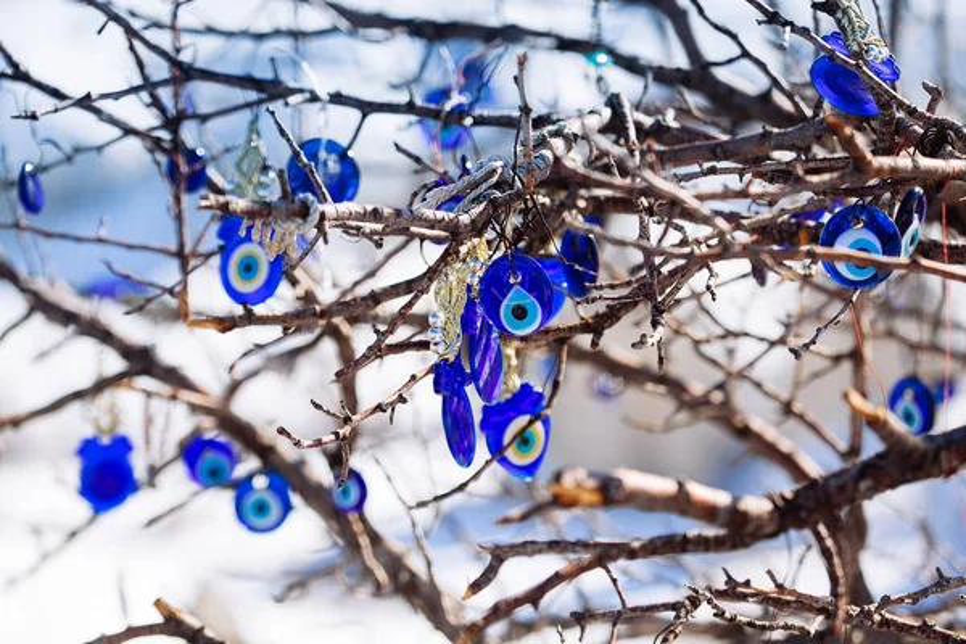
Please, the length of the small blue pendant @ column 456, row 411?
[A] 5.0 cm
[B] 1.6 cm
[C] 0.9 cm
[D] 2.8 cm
[A]
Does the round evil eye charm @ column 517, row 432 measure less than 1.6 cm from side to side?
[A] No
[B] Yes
[A]
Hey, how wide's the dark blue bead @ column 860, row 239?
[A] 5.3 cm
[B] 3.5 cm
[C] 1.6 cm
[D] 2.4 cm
[B]
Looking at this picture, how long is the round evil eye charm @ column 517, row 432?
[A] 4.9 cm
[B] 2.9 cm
[A]
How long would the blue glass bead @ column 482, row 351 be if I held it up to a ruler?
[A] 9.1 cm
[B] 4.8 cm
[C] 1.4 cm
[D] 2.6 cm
[B]
